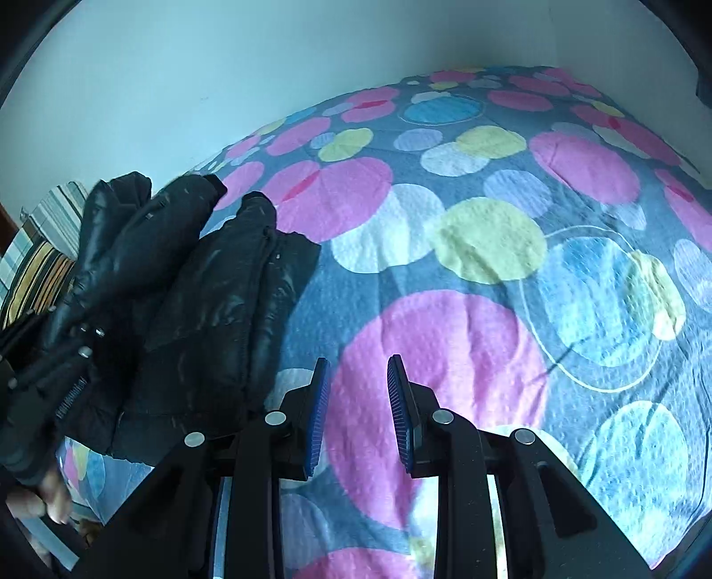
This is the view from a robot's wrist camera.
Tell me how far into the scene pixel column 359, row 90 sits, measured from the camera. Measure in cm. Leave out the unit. 58.9
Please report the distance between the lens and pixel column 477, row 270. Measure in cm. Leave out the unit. 19.4
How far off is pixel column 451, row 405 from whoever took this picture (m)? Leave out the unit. 0.144
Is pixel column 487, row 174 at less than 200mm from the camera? no
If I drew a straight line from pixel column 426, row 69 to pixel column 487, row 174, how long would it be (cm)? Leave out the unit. 58.6
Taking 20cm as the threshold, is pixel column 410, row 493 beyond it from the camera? no
